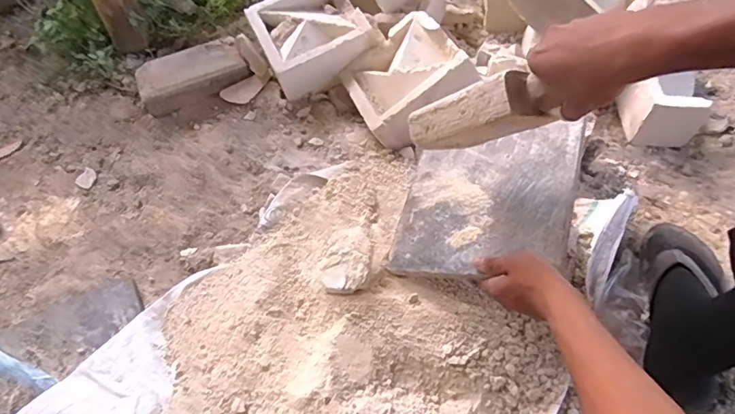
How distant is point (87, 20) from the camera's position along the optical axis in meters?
1.086

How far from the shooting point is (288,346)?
25.82 inches

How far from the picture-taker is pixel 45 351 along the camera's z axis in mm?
708

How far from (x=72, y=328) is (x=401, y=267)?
0.496m

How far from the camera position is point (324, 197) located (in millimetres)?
792

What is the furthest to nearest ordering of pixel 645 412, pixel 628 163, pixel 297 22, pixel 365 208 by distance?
1. pixel 297 22
2. pixel 628 163
3. pixel 365 208
4. pixel 645 412

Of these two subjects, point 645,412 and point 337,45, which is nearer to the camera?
point 645,412

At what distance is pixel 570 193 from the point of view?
1.968 feet

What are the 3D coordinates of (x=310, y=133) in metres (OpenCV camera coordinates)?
(-0.108, -0.140, 0.928)

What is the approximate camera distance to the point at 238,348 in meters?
0.659

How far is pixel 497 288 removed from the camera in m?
0.567

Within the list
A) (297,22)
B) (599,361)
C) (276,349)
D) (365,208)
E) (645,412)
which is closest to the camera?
(645,412)

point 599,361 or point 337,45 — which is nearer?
point 599,361

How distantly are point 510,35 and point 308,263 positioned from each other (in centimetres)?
70.3

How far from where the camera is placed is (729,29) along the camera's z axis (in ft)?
1.058

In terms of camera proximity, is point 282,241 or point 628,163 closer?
point 282,241

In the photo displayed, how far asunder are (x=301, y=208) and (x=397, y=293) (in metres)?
0.225

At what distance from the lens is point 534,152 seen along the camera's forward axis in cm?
66.4

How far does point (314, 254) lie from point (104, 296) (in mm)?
331

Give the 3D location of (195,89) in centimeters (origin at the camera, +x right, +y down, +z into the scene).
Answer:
(-33.8, -23.1, 96.4)

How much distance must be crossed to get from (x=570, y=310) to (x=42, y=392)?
0.687 metres

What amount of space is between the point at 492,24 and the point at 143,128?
76.9 cm

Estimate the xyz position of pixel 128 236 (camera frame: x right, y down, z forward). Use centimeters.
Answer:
(-40.6, 5.0, 83.2)
